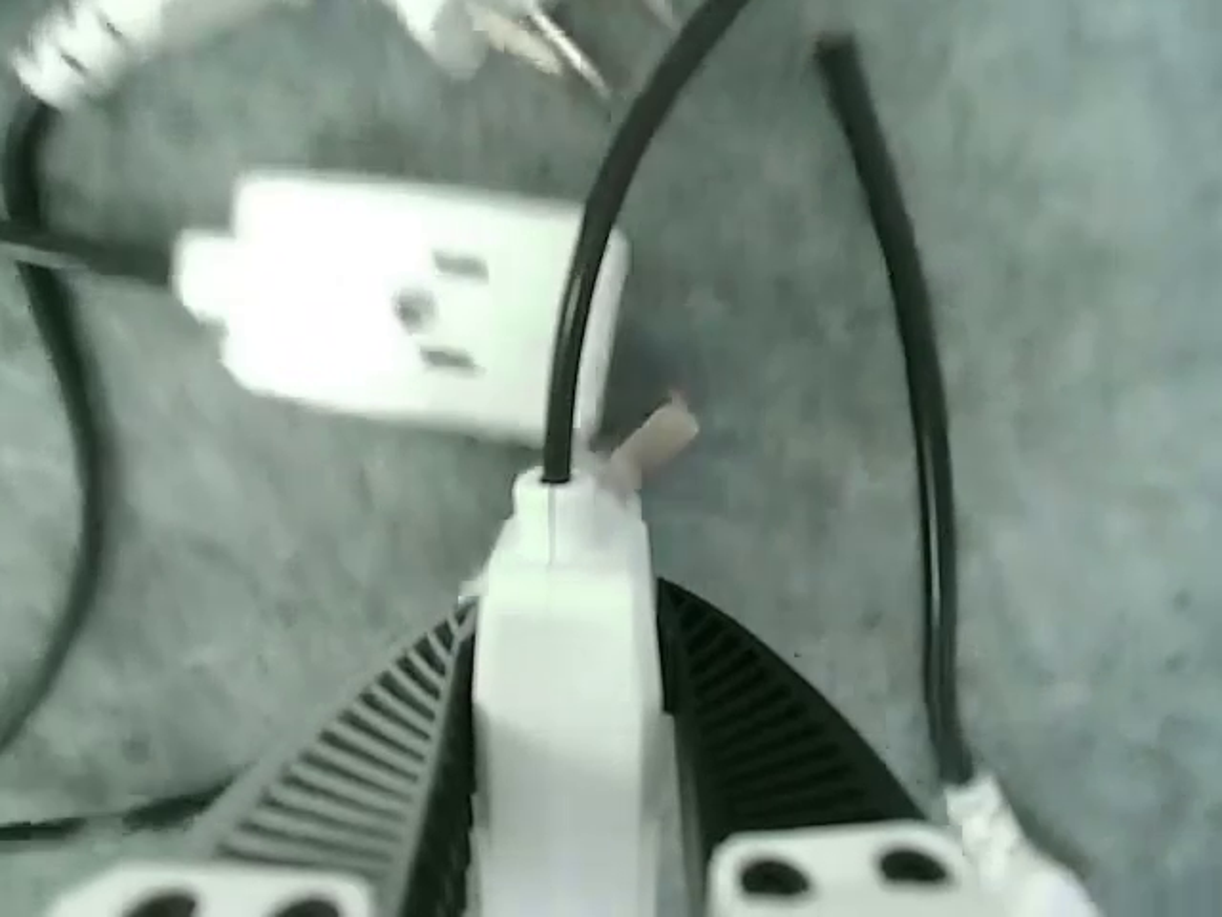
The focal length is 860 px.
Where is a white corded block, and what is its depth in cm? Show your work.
Position in the image: (392, 300)
Opposite edges: (349, 411), (388, 181)
Span in pixels = sqrt((388 - 349)**2 + (411 - 181)**2) = 233 px
Actual span ~ 2.9 cm
Distance from the camera = focal length * actual span / span in pixels = 860 * 2.9 / 233 = 10.7 cm
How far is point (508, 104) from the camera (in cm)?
12.5
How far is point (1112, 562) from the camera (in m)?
0.151
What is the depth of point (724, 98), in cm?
12.8
